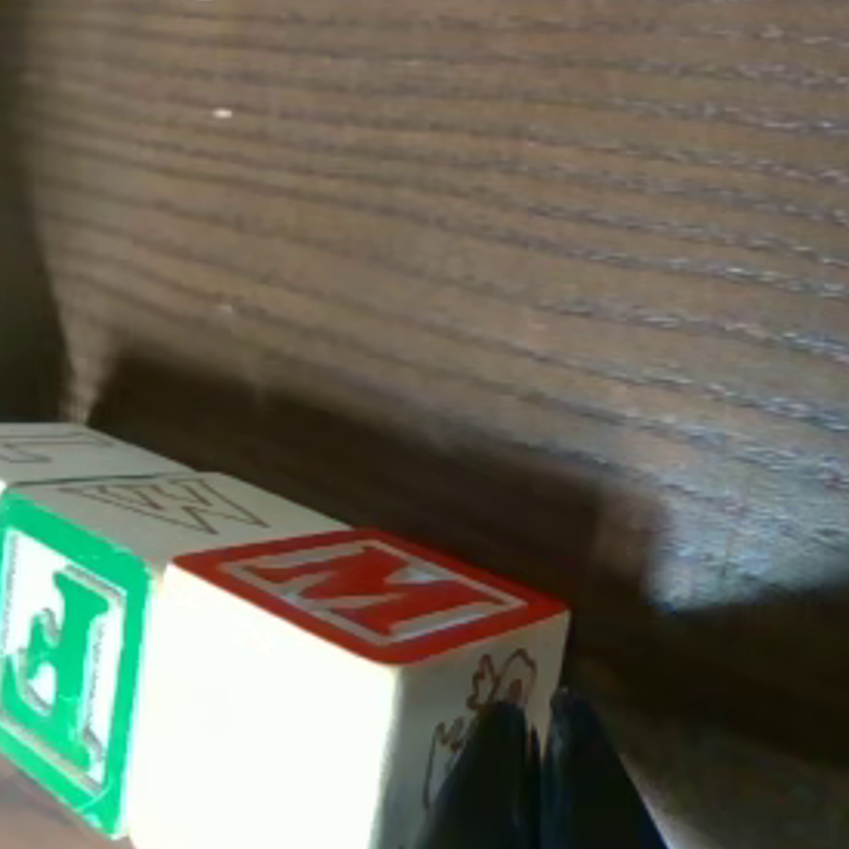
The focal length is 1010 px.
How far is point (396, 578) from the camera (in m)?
0.103
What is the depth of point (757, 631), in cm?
9.4
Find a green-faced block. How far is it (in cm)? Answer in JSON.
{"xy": [66, 585], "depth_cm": 10.5}
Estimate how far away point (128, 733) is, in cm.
9.9
